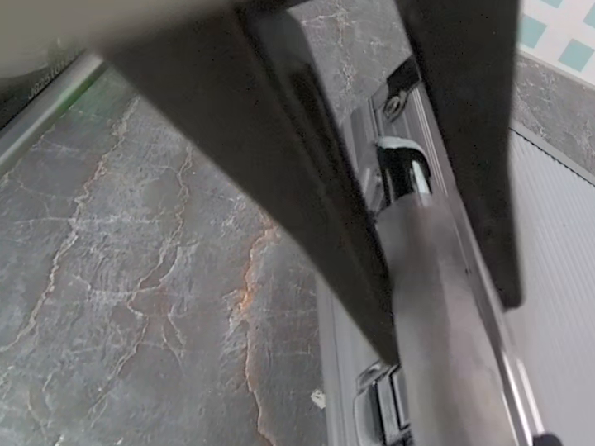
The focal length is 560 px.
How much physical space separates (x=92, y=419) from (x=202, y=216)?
9.2cm

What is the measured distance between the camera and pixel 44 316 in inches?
9.81

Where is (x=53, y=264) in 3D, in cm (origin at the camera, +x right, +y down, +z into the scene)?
(-8.9, 1.4, 26.2)

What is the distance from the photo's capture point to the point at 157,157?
0.998 feet

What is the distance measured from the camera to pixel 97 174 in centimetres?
29.1

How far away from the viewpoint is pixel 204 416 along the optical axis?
0.24 meters

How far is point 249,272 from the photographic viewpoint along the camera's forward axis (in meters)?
0.28

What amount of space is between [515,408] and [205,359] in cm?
17.6

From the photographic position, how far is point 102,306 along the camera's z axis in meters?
0.26

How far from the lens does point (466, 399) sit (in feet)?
0.29

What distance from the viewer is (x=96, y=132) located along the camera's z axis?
0.30 m

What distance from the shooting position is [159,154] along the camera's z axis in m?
0.30

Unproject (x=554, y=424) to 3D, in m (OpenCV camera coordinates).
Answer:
(0.078, 0.058, 0.160)

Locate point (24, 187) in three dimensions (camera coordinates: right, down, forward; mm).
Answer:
(-107, -16, 279)
